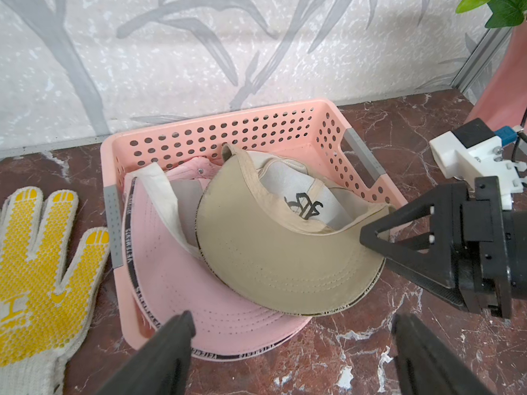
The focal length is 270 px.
**Which direction, left or right, should a viewer glance to move from the yellow glove over to the tan cap at (300, 266) in this picture?**
right

**For a vector drawn from the tan cap at (300, 266) to the yellow glove in image coordinates, does its horizontal component point left or right?**
left

